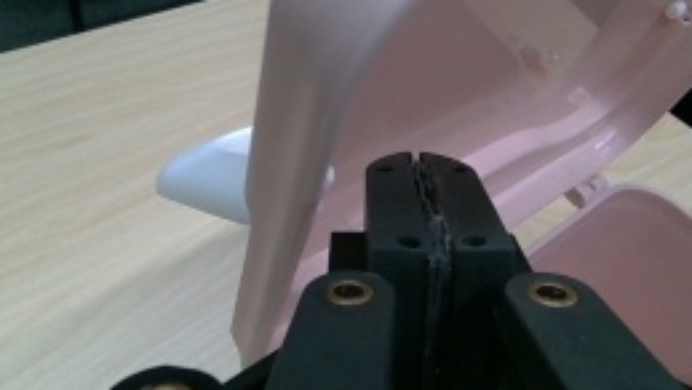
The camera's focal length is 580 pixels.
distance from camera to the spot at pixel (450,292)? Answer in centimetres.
About 8.1 centimeters
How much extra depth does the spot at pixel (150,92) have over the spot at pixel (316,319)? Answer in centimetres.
About 38.1 centimeters
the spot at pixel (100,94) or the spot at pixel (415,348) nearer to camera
The spot at pixel (415,348)
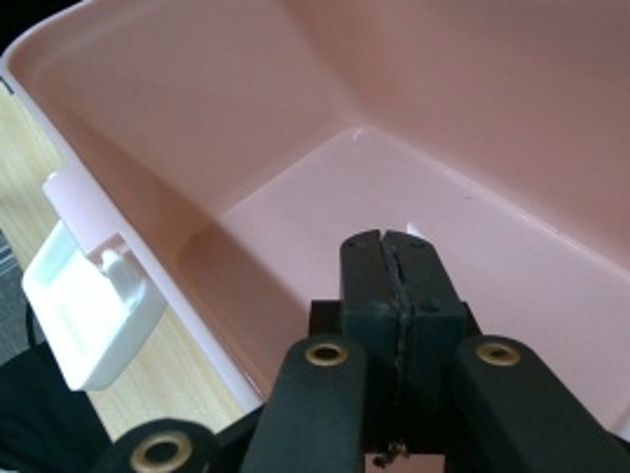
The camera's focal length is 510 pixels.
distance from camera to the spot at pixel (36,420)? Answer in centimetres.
About 31.8 centimeters
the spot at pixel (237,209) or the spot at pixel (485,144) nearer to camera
The spot at pixel (485,144)
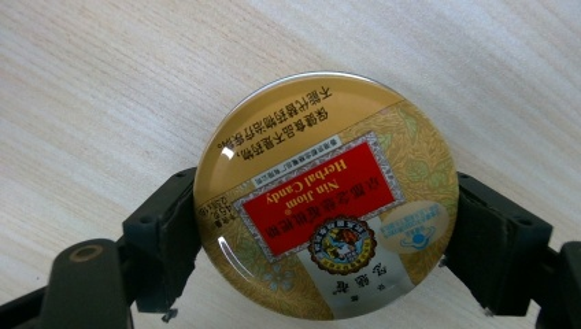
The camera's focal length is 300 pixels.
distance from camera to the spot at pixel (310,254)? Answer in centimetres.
About 7.2 centimeters
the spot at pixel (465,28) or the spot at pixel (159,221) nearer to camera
The spot at pixel (159,221)
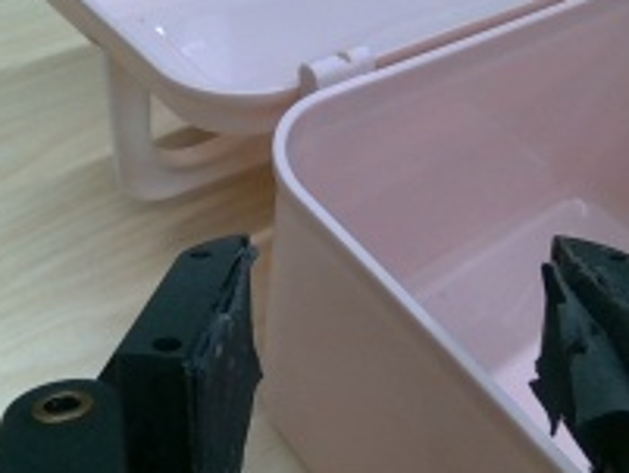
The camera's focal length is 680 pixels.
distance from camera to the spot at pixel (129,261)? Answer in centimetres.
About 28.8 centimeters
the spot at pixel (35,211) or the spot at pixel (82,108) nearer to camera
The spot at pixel (35,211)
